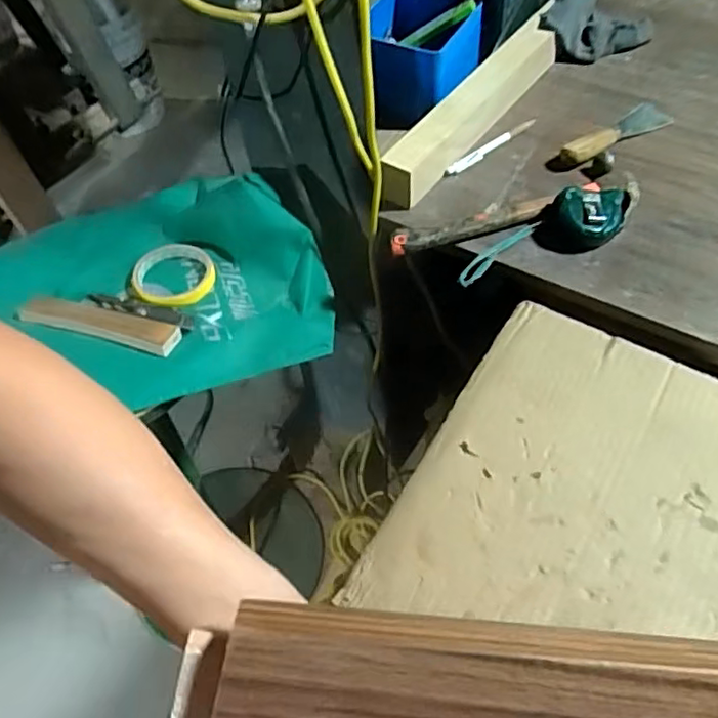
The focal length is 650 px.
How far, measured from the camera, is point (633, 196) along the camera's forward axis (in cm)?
67.9

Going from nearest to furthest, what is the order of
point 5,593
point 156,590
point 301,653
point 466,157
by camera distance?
point 301,653 < point 156,590 < point 466,157 < point 5,593

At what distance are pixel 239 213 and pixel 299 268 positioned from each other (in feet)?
0.30

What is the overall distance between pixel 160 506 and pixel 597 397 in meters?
0.40

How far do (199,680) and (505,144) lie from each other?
0.67 meters

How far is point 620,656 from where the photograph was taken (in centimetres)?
31.6

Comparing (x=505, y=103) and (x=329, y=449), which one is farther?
(x=329, y=449)

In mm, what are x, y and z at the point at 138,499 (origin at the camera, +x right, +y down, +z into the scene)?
(-117, 75, 344)

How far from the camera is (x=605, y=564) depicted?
0.49 metres

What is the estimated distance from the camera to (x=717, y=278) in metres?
0.63

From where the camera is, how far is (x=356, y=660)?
30.4cm

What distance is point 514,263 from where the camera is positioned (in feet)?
2.19

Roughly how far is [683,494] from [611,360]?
0.14m

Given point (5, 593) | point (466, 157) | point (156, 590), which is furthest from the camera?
point (5, 593)

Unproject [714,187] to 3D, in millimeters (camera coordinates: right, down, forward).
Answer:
(389, -187, 712)

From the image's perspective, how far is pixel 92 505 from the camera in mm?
333

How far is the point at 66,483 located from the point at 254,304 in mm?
423

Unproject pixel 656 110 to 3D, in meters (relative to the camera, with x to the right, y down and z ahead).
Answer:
(0.364, -0.305, 0.796)

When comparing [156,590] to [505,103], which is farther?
[505,103]

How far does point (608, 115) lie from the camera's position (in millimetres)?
797

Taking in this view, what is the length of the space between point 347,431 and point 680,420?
2.852 ft

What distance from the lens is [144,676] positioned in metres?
1.21
